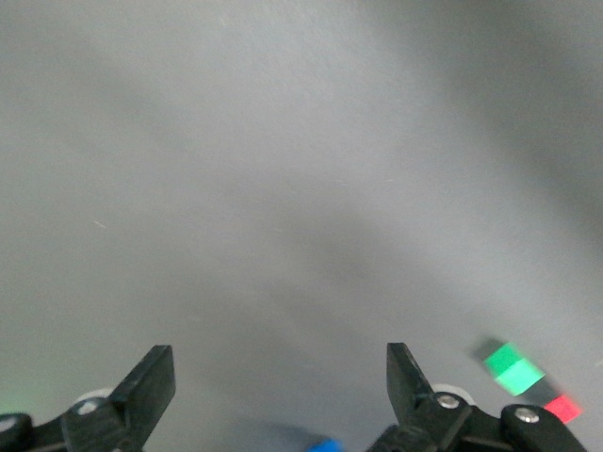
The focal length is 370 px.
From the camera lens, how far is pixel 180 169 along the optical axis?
387 mm

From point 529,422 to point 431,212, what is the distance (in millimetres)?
313

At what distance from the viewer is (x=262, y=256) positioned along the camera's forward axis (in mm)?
412

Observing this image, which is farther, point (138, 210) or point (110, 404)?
point (138, 210)

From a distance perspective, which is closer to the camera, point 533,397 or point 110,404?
point 110,404

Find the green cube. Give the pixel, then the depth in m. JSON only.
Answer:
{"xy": [513, 367], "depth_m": 0.434}

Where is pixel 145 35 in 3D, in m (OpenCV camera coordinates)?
(-0.154, -0.188, 0.350)

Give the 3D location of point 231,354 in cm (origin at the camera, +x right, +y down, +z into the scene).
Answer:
(-9.1, 15.5, 45.3)

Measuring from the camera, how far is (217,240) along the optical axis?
409mm

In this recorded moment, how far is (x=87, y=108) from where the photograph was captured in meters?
0.374

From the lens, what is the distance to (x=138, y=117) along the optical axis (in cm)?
37.4

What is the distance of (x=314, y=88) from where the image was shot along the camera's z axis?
356mm

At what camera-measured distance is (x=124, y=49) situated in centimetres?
35.5

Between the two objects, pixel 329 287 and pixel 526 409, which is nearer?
pixel 526 409

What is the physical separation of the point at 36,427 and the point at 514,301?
44.3cm

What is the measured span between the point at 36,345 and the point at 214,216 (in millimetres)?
304

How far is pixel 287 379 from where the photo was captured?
0.459 metres

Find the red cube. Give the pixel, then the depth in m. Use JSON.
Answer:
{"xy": [562, 408], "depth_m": 0.449}

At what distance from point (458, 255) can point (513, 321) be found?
0.357 feet
